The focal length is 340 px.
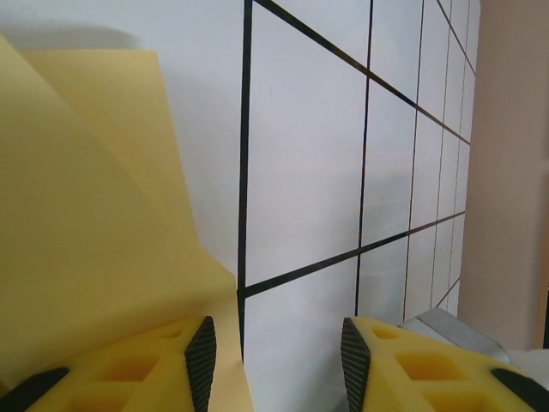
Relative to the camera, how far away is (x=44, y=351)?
0.07m

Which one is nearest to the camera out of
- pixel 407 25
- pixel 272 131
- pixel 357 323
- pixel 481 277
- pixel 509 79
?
pixel 357 323

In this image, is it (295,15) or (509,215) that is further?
(509,215)

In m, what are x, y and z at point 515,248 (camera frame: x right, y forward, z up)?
(0.386, 0.535, -0.064)

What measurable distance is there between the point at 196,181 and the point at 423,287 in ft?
0.97

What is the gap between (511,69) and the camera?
0.52 m

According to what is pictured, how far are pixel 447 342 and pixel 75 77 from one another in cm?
15.2

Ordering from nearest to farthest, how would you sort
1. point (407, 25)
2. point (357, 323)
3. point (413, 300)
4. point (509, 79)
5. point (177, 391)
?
point (177, 391) → point (357, 323) → point (407, 25) → point (413, 300) → point (509, 79)

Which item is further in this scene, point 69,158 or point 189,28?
point 189,28

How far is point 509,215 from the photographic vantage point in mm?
536

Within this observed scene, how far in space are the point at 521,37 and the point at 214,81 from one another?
61.7 cm

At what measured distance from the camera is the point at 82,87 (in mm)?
71

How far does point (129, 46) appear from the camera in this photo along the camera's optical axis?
79 millimetres

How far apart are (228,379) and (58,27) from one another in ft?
0.36

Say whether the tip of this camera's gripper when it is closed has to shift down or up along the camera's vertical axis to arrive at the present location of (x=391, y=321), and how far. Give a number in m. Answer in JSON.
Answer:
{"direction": "down", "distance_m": 0.051}

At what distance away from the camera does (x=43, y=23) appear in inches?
2.56

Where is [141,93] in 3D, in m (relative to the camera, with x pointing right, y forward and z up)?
(-0.032, 0.082, 0.028)

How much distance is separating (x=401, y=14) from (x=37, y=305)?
0.830 ft

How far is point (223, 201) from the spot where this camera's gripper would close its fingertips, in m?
0.04

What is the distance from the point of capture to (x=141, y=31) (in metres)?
0.08

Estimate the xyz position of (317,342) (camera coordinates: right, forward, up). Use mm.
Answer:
(22, 164, -65)

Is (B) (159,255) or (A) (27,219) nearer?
(A) (27,219)

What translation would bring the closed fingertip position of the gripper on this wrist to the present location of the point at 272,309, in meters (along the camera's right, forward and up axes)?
(-0.002, 0.038, -0.005)

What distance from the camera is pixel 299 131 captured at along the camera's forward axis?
13.8 cm

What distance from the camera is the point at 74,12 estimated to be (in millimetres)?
69

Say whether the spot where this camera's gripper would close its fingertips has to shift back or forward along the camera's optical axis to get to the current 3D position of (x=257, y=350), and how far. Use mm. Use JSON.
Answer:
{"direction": "forward", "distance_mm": 33}

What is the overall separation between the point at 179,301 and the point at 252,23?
0.297 feet
